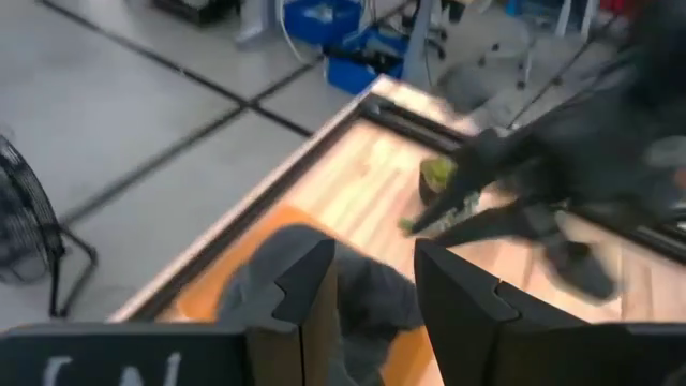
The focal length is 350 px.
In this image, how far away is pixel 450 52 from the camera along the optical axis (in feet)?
10.244

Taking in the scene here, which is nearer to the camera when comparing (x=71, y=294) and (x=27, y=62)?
(x=71, y=294)

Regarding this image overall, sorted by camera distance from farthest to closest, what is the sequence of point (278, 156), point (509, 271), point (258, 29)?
1. point (258, 29)
2. point (278, 156)
3. point (509, 271)

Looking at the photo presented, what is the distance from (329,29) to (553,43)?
2269 mm

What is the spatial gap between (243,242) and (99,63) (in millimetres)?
2667

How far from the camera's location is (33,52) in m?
2.357

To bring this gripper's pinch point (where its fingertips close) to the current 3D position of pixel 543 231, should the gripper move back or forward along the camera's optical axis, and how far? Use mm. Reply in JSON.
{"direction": "forward", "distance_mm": 114}

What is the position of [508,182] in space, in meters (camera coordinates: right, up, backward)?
(0.111, 0.009, -0.237)

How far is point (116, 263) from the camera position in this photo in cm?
142.7

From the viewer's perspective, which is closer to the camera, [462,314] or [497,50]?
[462,314]

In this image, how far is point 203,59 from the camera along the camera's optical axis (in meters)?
2.647

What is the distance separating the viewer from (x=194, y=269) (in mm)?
461

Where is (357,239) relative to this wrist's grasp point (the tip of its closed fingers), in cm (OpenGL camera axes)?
(0.8, -4.8, -43.0)

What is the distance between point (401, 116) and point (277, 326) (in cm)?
75.3

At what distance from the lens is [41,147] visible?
1.791m

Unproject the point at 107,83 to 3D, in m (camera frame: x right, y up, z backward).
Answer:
(-1.569, 0.747, -2.261)

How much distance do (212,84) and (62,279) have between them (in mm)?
1572

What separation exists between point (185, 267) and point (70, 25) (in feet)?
10.776

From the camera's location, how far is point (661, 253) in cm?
60.1

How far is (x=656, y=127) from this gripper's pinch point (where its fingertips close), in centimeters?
18.0

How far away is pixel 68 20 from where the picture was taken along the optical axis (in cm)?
271.5

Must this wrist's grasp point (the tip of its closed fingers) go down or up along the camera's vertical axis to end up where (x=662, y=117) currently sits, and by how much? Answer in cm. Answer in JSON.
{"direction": "up", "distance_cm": 6.2}

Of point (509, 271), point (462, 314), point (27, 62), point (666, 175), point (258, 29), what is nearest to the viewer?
point (462, 314)

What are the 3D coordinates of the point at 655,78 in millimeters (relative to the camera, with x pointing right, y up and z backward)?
(165, 63, -184)

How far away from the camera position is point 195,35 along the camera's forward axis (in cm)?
288.0

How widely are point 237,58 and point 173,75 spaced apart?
20.78 inches

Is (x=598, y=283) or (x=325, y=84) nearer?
(x=598, y=283)
